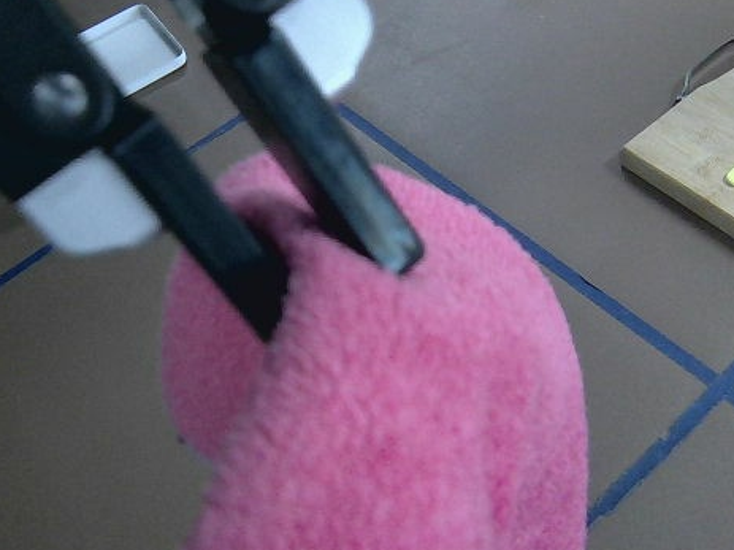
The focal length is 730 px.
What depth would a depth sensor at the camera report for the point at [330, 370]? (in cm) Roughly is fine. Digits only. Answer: 10
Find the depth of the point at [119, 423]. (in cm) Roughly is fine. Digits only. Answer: 45
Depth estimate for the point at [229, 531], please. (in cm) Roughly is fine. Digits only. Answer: 9
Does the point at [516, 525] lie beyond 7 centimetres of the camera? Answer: Yes.
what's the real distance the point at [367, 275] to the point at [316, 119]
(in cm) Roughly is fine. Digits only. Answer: 2
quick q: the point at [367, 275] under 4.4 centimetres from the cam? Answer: No.
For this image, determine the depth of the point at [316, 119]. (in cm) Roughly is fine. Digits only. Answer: 10
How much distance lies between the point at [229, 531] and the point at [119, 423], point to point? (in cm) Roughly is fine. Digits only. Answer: 40
